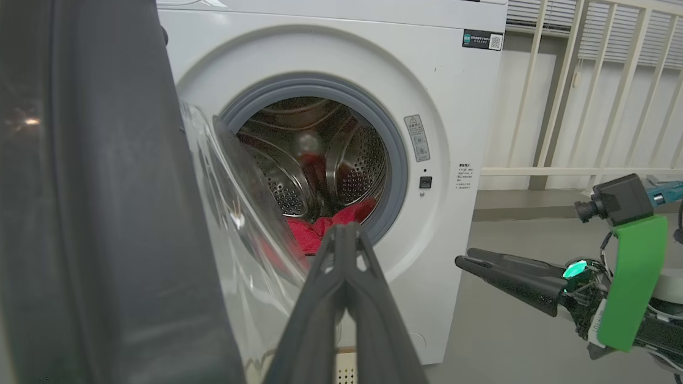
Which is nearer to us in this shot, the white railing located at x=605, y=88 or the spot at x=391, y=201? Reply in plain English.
That would be the spot at x=391, y=201.
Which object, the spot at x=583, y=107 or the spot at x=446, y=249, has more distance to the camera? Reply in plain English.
The spot at x=583, y=107, I'd say.
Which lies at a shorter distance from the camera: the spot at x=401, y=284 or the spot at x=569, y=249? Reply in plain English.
The spot at x=401, y=284, it seems.
